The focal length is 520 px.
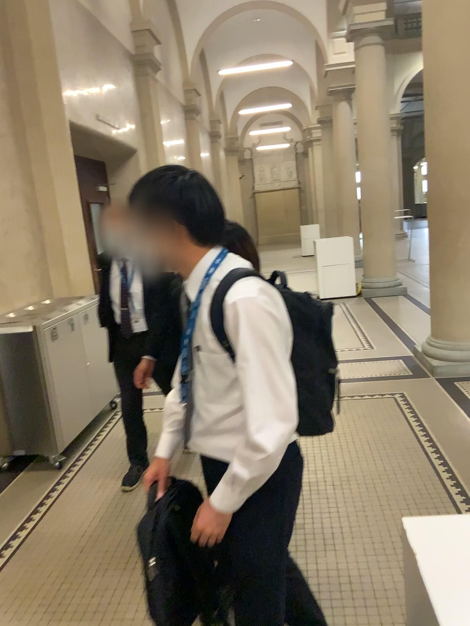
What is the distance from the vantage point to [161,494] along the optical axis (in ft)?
5.00

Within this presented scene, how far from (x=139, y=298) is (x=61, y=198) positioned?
7.05 ft

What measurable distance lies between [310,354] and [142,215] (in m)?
0.57

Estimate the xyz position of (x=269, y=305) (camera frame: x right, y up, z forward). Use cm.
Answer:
(8, 0, 121)

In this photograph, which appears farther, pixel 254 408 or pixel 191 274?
pixel 191 274

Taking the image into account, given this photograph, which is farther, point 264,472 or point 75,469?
point 75,469

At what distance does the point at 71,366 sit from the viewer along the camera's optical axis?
147 inches

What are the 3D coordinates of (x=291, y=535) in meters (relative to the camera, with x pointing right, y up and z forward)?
(0.28, -1.11, 2.53)

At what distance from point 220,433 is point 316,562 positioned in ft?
4.28

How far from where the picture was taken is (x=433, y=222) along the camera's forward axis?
4.48 meters

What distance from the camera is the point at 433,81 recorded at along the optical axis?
4309 millimetres

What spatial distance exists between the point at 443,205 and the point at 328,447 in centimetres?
232

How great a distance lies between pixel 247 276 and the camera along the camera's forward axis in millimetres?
1252

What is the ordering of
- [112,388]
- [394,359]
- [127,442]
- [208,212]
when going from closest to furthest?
1. [208,212]
2. [127,442]
3. [112,388]
4. [394,359]

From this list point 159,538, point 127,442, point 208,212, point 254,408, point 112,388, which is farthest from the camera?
point 112,388

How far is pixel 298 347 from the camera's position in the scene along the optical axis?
4.49ft

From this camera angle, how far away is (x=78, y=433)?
393 centimetres

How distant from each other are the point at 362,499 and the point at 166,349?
4.57ft

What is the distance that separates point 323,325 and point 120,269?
6.58 feet

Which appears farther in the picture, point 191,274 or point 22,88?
point 22,88

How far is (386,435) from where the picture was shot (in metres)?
3.49

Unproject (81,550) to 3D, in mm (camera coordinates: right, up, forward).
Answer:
(-758, -1210, 2586)

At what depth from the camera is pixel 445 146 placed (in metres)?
4.26
